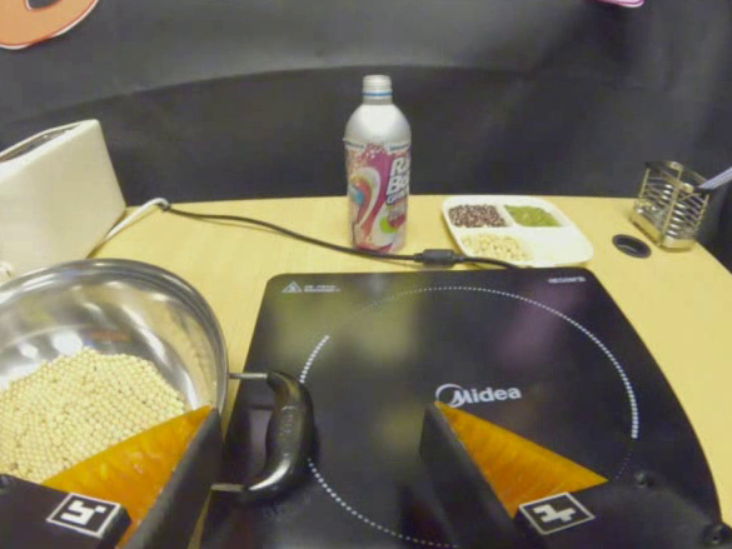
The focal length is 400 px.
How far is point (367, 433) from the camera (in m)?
0.185
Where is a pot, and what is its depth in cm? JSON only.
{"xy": [59, 343], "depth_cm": 27.2}
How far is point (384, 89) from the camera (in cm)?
32.8
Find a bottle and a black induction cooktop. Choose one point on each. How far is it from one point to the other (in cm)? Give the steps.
Bottle: pixel (379, 163), depth ≈ 35.2 cm
Black induction cooktop: pixel (476, 364), depth ≈ 21.7 cm
Offset in the image plane ≈ 17.4 cm
Depth offset = 35.2 - 21.7 = 13.5 cm
Distance = √(offset in the image plane² + depth offset²) = √(17.4² + 13.5²) = 22.0 cm
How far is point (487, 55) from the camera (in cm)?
49.3
